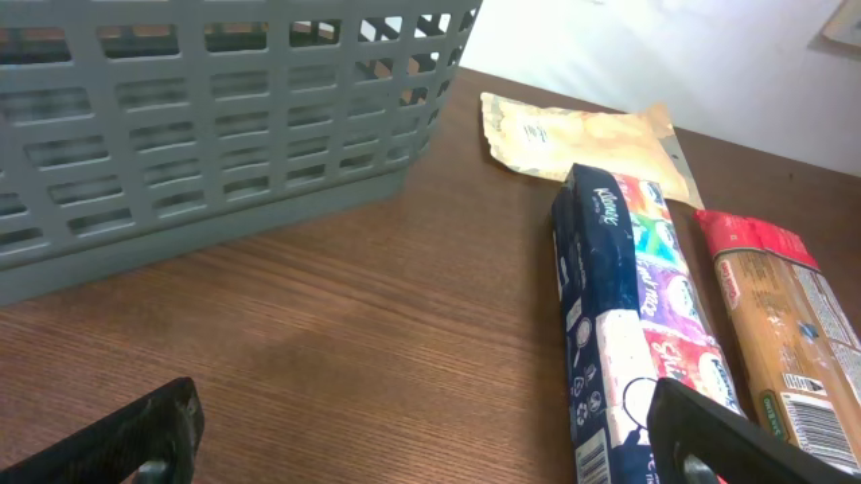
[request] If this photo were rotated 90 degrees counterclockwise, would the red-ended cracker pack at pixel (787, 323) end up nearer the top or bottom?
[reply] top
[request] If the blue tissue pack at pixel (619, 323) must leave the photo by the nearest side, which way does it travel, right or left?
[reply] right
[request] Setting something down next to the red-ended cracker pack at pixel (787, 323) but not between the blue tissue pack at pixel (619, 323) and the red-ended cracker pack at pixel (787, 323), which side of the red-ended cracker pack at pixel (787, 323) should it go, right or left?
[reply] right
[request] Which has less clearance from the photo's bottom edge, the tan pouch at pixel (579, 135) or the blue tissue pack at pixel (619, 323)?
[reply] the blue tissue pack
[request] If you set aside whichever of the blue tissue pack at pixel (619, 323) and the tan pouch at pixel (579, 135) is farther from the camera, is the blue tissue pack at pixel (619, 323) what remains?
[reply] yes
